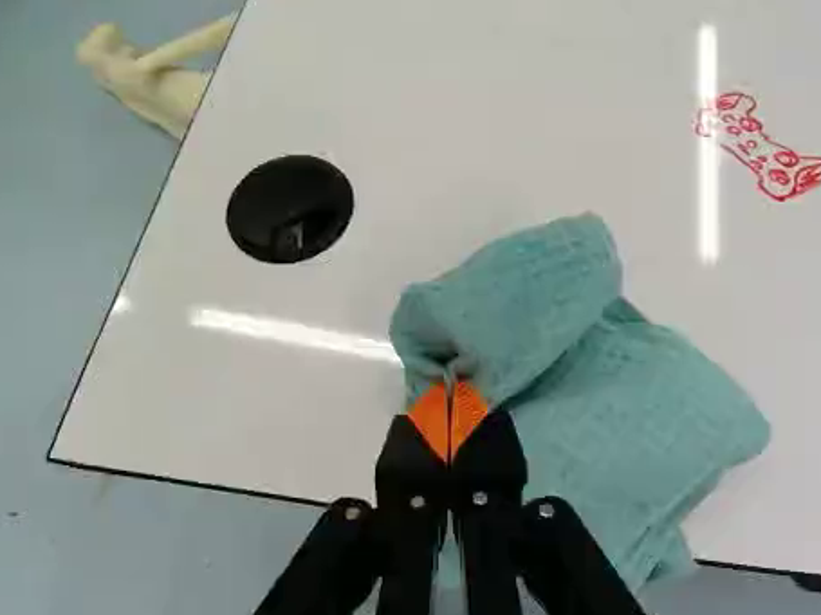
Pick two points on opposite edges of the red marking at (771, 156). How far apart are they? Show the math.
True size: about 9.5 cm
Edge pixels: (711, 104), (809, 190)
Apparent size = sqrt((809 - 711)^2 + (190 - 104)^2) = 130 px
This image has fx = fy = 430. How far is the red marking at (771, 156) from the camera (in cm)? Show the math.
Distance = focal length * true size / apparent size = 430 * 9.5 / 130 = 31.4 cm
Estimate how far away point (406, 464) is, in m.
0.126
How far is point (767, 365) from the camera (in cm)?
26.0
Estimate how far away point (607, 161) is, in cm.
31.1
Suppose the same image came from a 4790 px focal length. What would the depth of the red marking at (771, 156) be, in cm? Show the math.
Distance = focal length * true size / apparent size = 4790 * 9.5 / 130 = 350.0 cm
